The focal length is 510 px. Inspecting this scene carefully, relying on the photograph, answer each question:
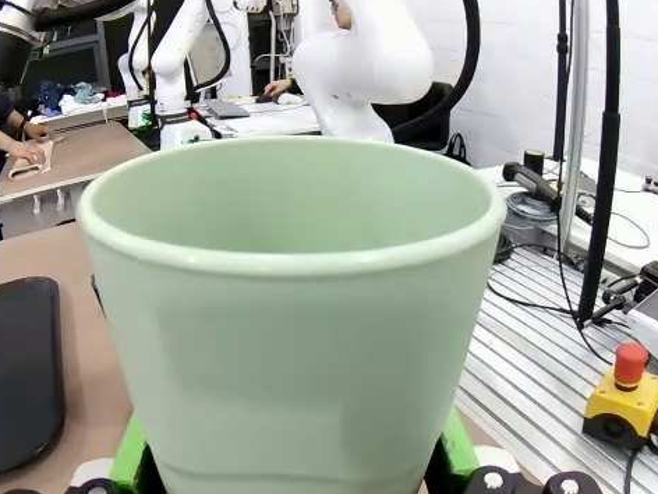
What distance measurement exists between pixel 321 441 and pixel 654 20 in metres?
2.621

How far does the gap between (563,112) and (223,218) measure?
1.474 m

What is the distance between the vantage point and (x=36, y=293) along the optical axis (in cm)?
54.7

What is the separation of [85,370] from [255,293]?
428 millimetres

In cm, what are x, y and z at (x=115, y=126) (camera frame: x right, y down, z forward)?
(-108.5, -63.0, 237.4)

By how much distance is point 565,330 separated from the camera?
696 mm

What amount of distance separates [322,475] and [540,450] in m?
0.504

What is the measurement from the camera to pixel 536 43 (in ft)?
8.319

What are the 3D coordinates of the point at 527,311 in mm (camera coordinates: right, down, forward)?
(313, 99, 748)

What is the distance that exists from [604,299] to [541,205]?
0.329 metres

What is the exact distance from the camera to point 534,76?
2.619 m

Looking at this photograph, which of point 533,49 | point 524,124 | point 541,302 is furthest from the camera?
point 524,124

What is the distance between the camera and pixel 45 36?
18.51 inches

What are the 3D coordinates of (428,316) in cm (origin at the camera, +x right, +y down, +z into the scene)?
(1.5, 1.0, 7.3)

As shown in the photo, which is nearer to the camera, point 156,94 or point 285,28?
point 156,94

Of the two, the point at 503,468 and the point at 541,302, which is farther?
the point at 541,302

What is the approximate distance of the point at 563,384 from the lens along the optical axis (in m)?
0.586

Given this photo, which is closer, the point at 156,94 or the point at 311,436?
the point at 311,436

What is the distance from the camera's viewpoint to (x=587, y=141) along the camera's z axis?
228.9 centimetres

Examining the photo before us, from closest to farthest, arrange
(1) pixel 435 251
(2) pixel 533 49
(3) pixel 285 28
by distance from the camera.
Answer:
1. (1) pixel 435 251
2. (2) pixel 533 49
3. (3) pixel 285 28

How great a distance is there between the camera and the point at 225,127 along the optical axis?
1924mm

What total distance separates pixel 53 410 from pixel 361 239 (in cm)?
35.4

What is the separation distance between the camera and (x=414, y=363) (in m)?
0.077
